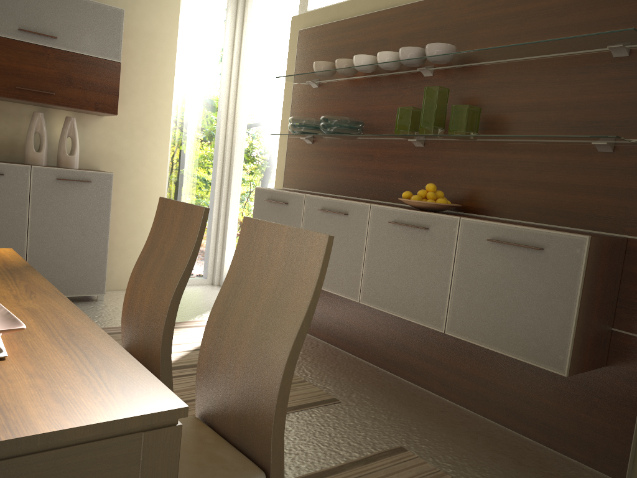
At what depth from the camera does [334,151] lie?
12.7ft

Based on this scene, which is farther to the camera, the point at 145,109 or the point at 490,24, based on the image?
the point at 145,109

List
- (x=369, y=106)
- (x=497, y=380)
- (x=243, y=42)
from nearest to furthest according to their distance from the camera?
(x=497, y=380) → (x=369, y=106) → (x=243, y=42)

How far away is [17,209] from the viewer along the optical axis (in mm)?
3893

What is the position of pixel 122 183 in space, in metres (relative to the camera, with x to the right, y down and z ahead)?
(-1.65, -0.47, 4.66)

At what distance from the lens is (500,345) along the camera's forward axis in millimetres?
2431

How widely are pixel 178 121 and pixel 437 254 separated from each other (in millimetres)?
3159

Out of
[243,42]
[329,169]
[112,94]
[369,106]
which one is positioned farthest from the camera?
[243,42]

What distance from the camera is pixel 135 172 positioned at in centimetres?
471

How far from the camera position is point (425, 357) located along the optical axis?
3200 mm

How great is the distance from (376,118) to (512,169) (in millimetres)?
1067

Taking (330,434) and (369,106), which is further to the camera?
(369,106)

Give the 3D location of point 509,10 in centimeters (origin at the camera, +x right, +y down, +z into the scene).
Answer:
(97, -117, 282)

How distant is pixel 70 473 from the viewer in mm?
722

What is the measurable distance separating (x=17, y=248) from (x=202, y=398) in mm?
3091

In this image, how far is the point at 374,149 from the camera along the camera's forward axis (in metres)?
3.56

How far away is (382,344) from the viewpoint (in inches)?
137

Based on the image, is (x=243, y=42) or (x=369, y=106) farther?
(x=243, y=42)

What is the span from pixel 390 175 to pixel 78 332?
260 cm

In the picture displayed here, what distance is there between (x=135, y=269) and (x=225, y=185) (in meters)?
3.46

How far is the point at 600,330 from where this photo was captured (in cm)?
232

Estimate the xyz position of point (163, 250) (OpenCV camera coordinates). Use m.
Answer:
(-0.51, 0.04, 1.83)

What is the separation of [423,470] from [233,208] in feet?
11.5
